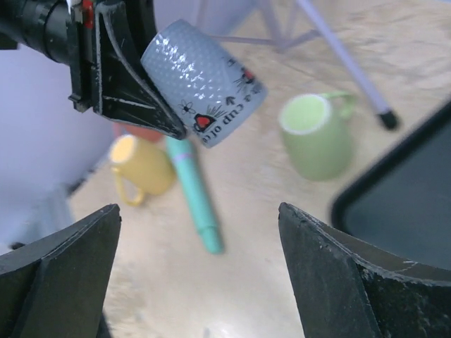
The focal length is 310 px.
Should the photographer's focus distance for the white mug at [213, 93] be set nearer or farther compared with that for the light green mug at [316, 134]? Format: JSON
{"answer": "nearer"}

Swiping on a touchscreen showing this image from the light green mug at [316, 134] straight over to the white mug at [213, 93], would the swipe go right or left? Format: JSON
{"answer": "left"}

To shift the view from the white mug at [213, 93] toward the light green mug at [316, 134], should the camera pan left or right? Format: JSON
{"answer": "right"}

